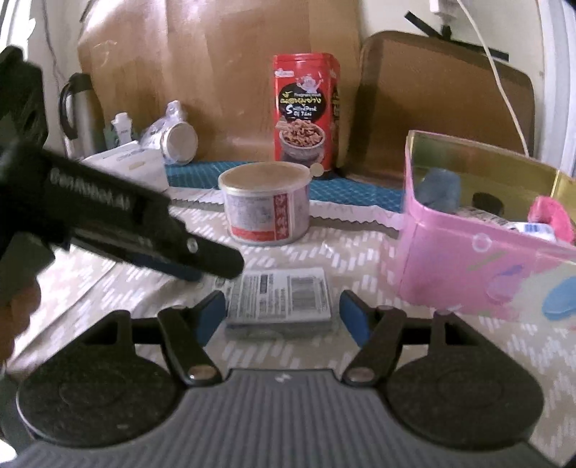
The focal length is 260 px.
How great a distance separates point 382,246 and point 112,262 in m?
0.253

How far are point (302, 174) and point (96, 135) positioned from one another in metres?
0.582

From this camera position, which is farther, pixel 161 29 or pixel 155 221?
pixel 161 29

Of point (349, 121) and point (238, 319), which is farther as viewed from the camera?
point (349, 121)

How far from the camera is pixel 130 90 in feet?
1.766

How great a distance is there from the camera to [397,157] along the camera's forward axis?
43.1cm

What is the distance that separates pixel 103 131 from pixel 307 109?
20.52 inches

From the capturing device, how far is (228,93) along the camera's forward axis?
492mm

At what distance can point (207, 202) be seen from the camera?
32.4cm

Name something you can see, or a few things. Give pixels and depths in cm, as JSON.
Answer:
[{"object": "chevron-patterned worktop", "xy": [346, 252], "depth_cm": 22.3}, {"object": "printed label", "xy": [279, 301], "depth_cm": 16.7}, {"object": "open pink cardboard box", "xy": [479, 266], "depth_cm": 13.8}]

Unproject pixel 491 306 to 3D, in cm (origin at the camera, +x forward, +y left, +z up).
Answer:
(14.4, -15.0, -5.3)

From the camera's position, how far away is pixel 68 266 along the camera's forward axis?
8.48 inches

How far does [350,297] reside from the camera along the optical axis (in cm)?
11.5

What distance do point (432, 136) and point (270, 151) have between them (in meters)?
0.311

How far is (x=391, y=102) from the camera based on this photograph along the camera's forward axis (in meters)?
0.397

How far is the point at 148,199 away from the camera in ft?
0.280

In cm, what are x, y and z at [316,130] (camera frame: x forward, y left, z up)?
(35.9, -4.8, 14.5)
